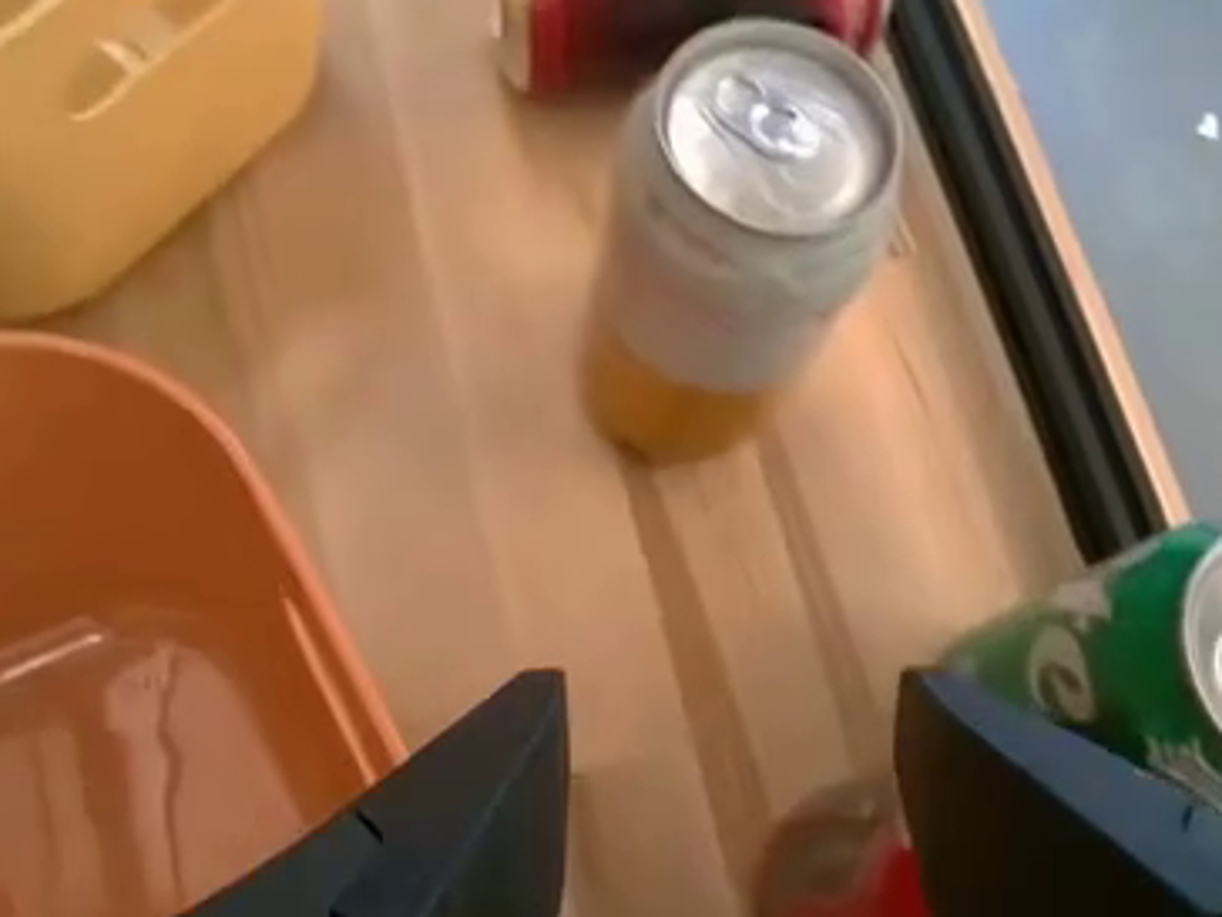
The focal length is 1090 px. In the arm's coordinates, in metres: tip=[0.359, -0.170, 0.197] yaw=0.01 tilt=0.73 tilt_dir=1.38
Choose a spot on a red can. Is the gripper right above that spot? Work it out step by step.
Red can: at (854, 911)
Spot straight below the gripper: (560, 845)
Offset right in the image: about 0.051 m
Offset up in the image: about -0.018 m
Image right, in the arm's axes = (cos(yaw), sin(yaw)) = (cos(0.01), sin(0.01)) = (1.000, 0.010)
Image up, in the arm's axes = (-sin(yaw), cos(yaw)) = (-0.010, 1.000)
Move = offset right * image right + offset up * image up = 0.051 * (1.000, 0.010) + (-0.018) * (-0.010, 1.000) = (0.051, -0.017) m
Goal = tip + move = (0.359, -0.170) + (0.051, -0.017) = (0.410, -0.187) m
Distance to move = sqrt(0.051^2 + (-0.017)^2) = 0.054 m
Lined up (within 0.02 m)? 0.054 >= 0.02, so no
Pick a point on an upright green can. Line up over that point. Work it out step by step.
Upright green can: at (1213, 693)
Spot straight below the gripper: (560, 845)
Offset right in the image: about 0.112 m
Offset up in the image: about 0.021 m
Image right, in the arm's axes = (cos(yaw), sin(yaw)) = (cos(0.01), sin(0.01)) = (1.000, 0.010)
Image up, in the arm's axes = (-sin(yaw), cos(yaw)) = (-0.010, 1.000)
Move = offset right * image right + offset up * image up = 0.112 * (1.000, 0.010) + 0.021 * (-0.010, 1.000) = (0.112, 0.022) m
Goal = tip + move = (0.359, -0.170) + (0.112, 0.022) = (0.471, -0.148) m
Distance to move = sqrt(0.112^2 + 0.022^2) = 0.114 m
Already lined up (within 0.02 m)? 0.114 >= 0.02, so no
